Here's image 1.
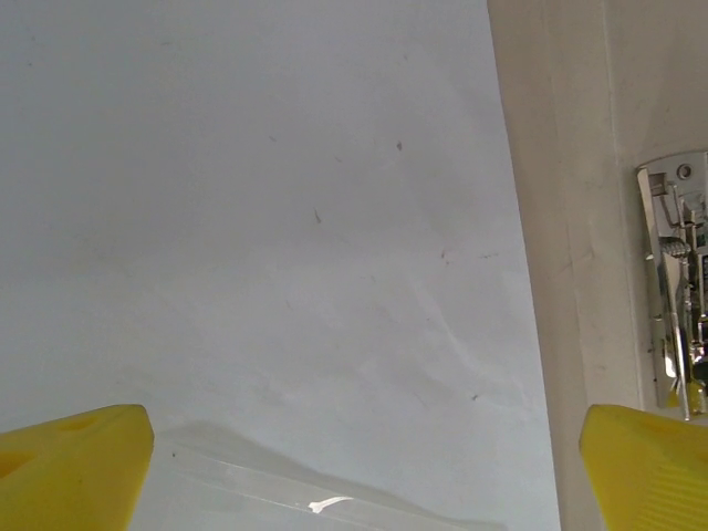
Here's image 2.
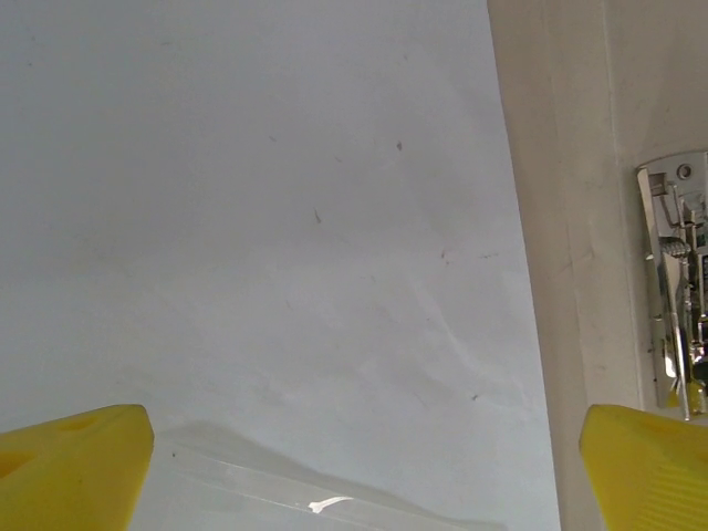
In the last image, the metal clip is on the right.
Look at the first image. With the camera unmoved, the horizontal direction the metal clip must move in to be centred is left.
